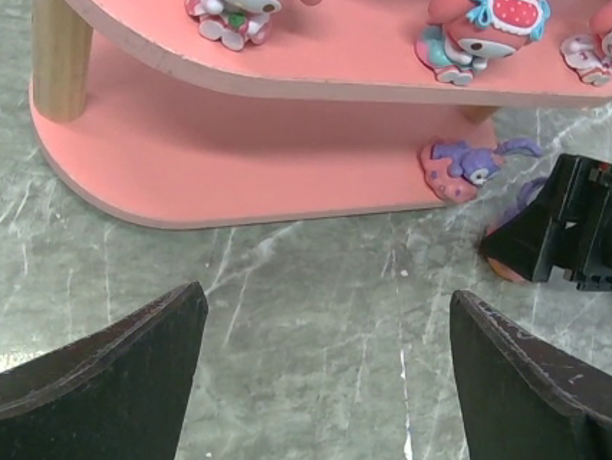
Input: How far does the spot at column 318, row 252 lie from the point of view of this shot in centimetres? Answer in a sentence.
Output: Its depth is about 44.4 centimetres.
Input: How far back from the lens is the spot at column 124, row 59 in centimetres? Answer in a sentence.
Output: I'd estimate 40.6 centimetres.
Input: In this picture, how far from the camera is the spot at column 39, row 430 in centimetres? Tell me briefly.
Output: Maybe 7.5 centimetres.
